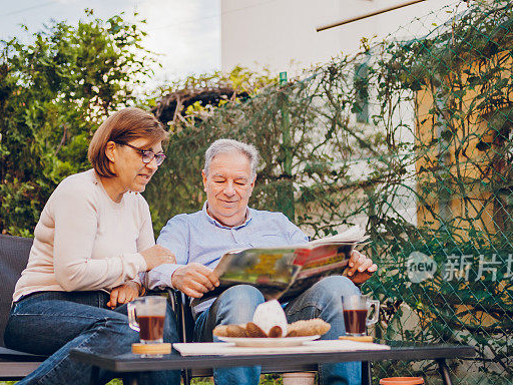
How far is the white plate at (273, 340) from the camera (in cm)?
155.8
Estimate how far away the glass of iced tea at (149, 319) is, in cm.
158.8
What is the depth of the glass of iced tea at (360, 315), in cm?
182.4
